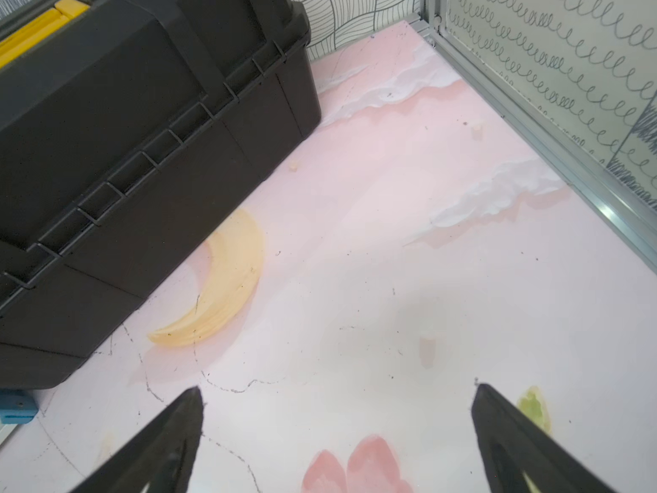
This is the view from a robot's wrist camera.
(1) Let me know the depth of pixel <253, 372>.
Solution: 23.7 centimetres
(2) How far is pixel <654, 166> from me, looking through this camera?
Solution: 23.6 centimetres
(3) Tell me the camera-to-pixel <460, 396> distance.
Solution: 19.0 centimetres
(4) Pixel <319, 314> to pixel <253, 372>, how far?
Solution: 6.8 centimetres
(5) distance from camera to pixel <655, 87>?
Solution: 21.3 centimetres
